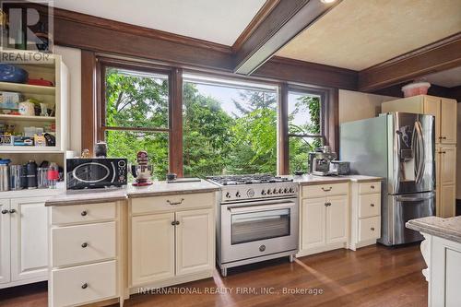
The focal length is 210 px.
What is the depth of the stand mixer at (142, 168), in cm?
213.9
